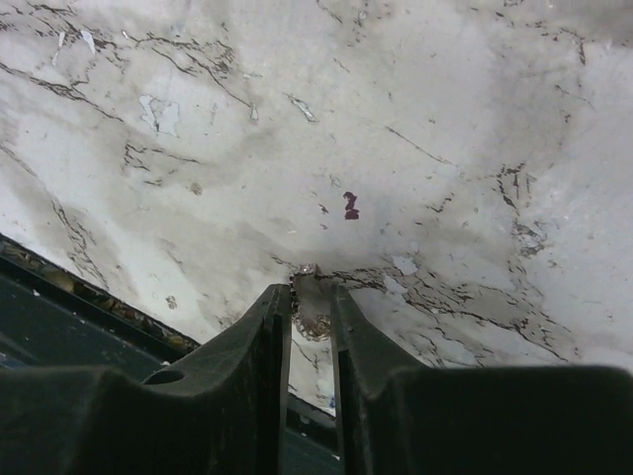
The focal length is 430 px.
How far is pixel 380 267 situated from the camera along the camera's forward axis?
0.142 m

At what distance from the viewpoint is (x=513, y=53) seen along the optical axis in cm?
10.3

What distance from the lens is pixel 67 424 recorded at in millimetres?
31

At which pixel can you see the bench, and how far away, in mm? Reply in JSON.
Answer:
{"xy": [497, 148], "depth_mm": 114}

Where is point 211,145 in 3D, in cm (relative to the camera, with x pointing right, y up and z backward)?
(-3.3, 2.9, -13.7)

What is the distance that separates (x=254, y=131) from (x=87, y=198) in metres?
0.076

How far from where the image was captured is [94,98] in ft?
0.459

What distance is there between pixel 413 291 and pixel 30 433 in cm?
12.5

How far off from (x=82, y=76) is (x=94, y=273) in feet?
0.268

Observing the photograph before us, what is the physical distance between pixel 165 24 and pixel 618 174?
0.427 feet

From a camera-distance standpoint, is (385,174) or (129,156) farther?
(129,156)

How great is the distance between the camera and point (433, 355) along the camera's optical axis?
0.508 feet

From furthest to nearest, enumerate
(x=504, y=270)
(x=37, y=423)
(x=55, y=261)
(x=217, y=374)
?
1. (x=55, y=261)
2. (x=504, y=270)
3. (x=217, y=374)
4. (x=37, y=423)

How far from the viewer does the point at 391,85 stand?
4.49 inches

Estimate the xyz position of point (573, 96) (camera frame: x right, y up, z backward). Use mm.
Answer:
(63, 35, -104)

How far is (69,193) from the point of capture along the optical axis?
0.533 ft

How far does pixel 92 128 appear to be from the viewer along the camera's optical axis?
0.478 ft

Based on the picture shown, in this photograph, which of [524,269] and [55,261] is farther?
[55,261]
